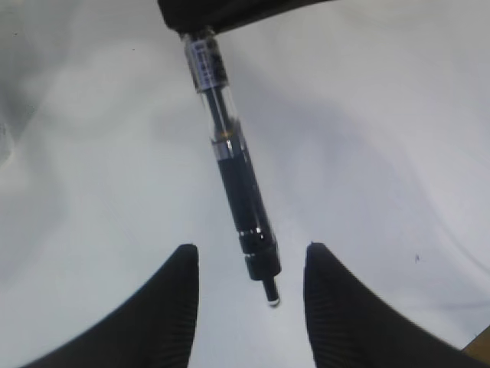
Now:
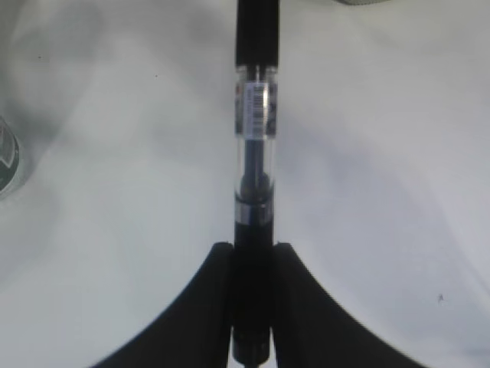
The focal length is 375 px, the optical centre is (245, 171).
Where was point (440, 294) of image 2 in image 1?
[416, 255]
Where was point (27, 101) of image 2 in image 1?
[5, 77]
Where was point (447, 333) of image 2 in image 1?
[422, 291]
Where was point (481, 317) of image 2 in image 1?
[457, 275]
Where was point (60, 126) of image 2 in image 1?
[39, 100]
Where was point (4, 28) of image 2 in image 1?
out of view
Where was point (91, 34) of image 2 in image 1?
[66, 9]
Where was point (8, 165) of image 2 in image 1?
out of view
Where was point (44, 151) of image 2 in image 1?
[25, 125]
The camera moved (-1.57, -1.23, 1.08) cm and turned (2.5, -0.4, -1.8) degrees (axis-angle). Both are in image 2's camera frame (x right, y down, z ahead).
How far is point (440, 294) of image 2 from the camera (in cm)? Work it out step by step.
Match in image 1: (416, 255)
Lens distortion: small
Corrected for the turn = (416, 255) rotated by (-2.5, 0.4, 1.8) degrees = (418, 278)
Parallax in x = 418 - 440 = -22 px
Pixels from centre = 418 - 245 = 173 px
Depth = (focal length * move right - pixels from centre * move ahead) / parallax = (375 * (-1.57) - 173 * 1.08) / (-22) = (-588.75 - 186.84) / (-22) = -775.59 / (-22) = 35.3 cm
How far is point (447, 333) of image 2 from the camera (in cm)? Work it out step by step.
Match in image 1: (422, 291)
Lens distortion: small
Corrected for the turn = (422, 291) rotated by (-2.5, 0.4, 1.8) degrees = (424, 315)
Parallax in x = 424 - 447 = -23 px
Pixels from centre = 424 - 245 = 179 px
Depth = (focal length * move right - pixels from centre * move ahead) / parallax = (375 * (-1.57) - 179 * 1.08) / (-23) = (-588.75 - 193.32) / (-23) = -782.07 / (-23) = 34.0 cm
